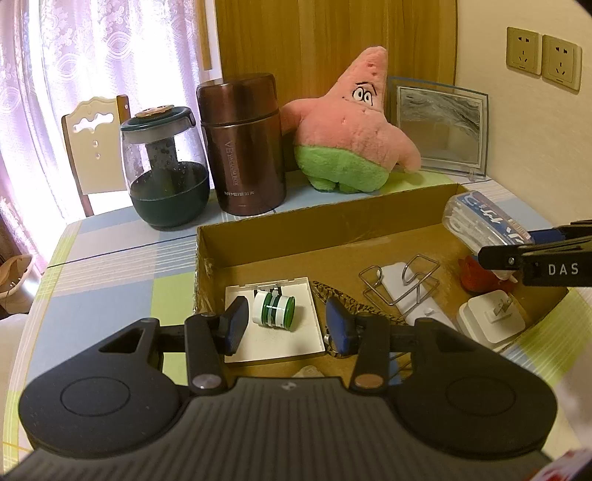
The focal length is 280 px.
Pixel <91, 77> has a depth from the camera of 83.1 cm.
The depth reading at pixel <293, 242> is 31.3 cm.
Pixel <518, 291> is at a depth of 23.2 cm.
